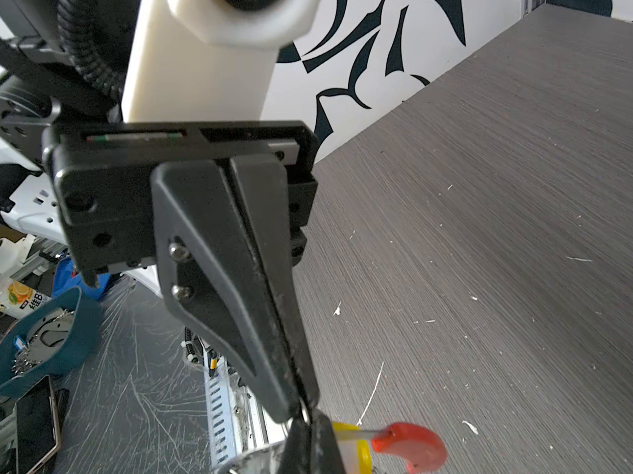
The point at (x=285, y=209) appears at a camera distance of 12 cm.
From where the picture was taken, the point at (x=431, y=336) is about 40 cm away.
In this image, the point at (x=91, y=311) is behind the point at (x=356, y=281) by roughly 19 cm.
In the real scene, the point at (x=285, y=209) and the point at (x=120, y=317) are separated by 71 cm, point to point.
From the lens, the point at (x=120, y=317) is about 68 cm away.
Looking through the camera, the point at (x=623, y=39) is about 53 cm away.
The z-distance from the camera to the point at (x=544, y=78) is 55 cm.
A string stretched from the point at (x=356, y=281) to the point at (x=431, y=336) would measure 13 cm.
